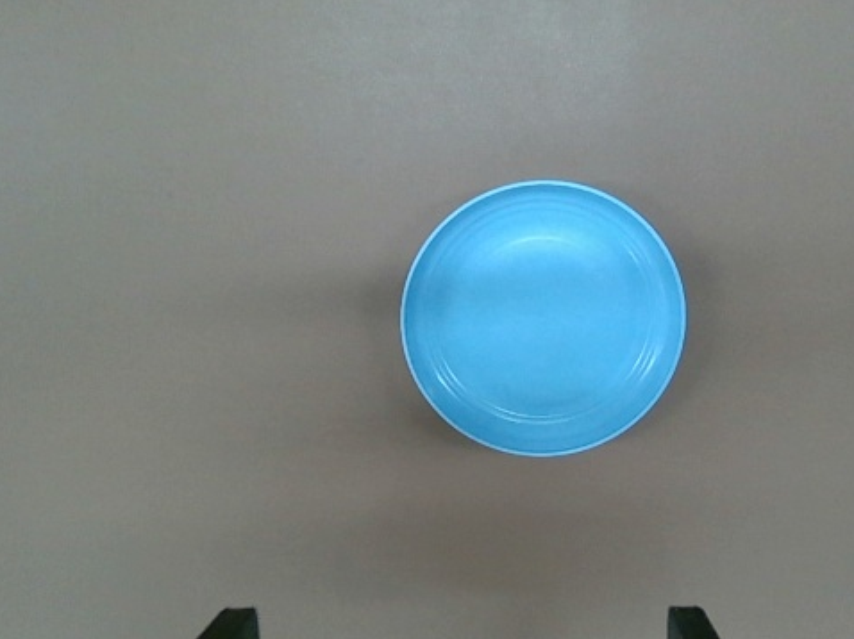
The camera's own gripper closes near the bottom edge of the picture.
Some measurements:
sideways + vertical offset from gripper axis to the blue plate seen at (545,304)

Right 1.4 in, then up 2.9 in.

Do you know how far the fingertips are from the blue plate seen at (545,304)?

13.8 in.

